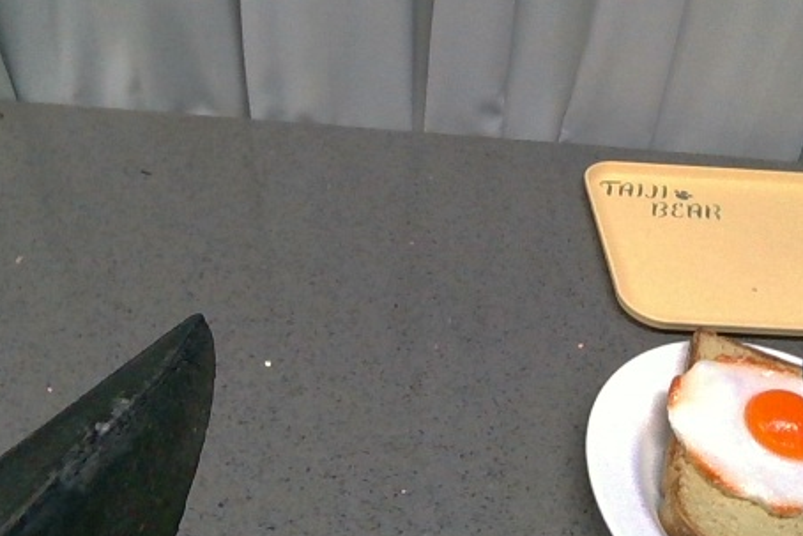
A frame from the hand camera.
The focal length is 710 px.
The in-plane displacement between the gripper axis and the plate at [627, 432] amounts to 9.8 centimeters to the right and 23.8 centimeters down.
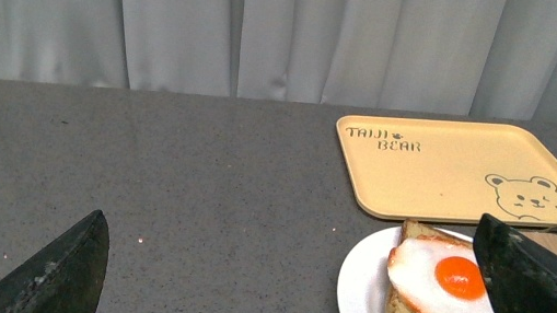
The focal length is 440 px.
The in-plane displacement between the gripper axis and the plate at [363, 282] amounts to 9.8 centimeters to the right and 24.0 centimeters down.
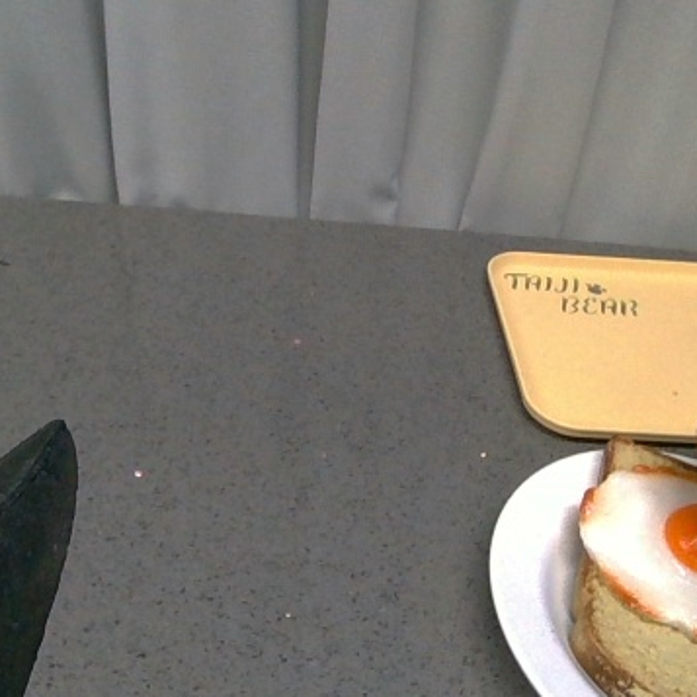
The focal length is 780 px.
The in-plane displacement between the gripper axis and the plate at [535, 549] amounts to 10.0 centimeters to the right and 23.9 centimeters down.
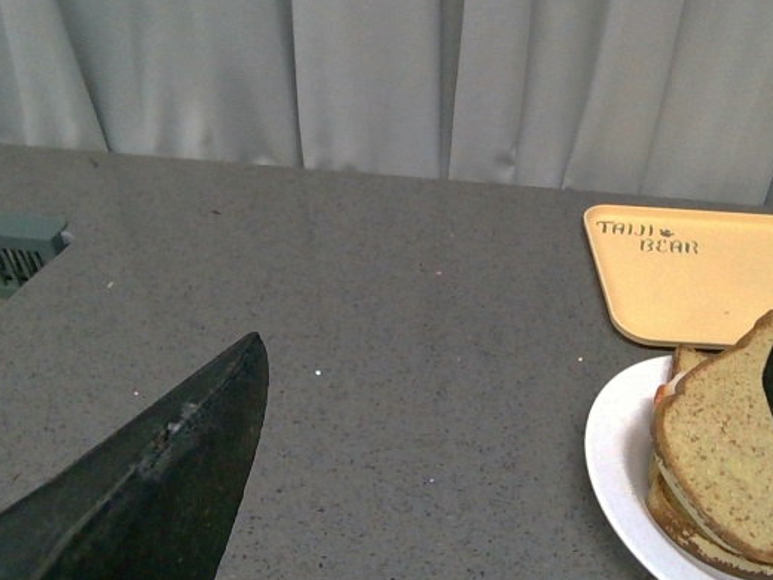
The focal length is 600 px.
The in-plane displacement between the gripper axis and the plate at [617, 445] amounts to 9.7 centimeters to the right and 24.0 centimeters down.
